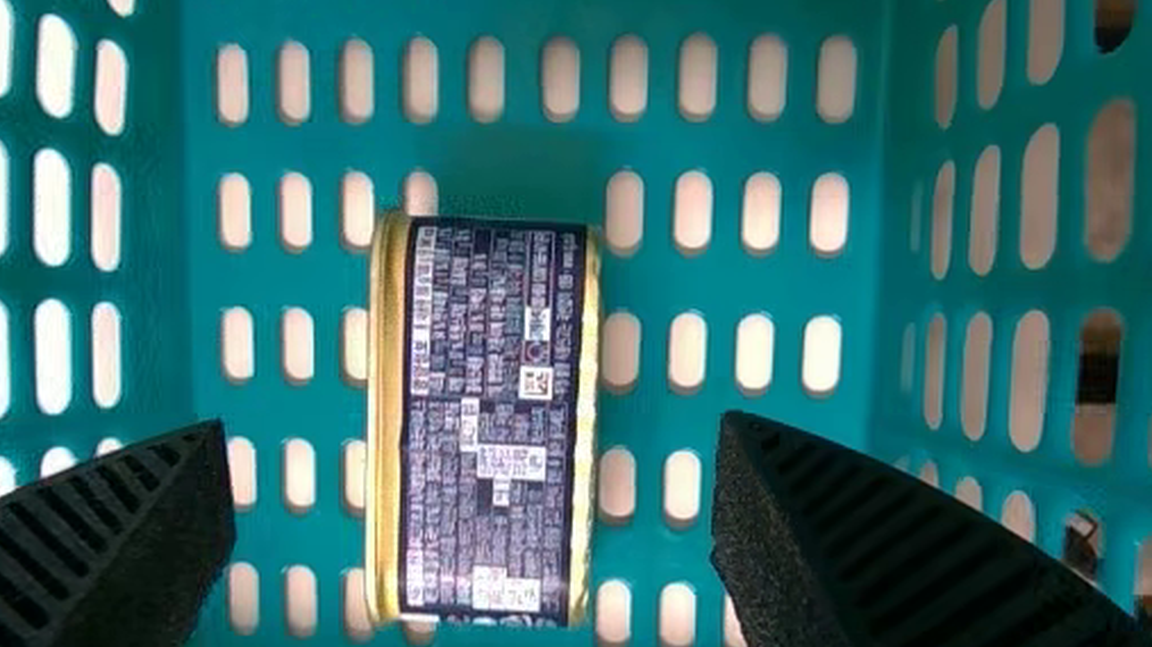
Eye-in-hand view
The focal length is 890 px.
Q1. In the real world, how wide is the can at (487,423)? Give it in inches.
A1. 2.0

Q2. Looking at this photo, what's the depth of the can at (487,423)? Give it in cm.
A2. 19.8

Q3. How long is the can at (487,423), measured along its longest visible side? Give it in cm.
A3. 9.2

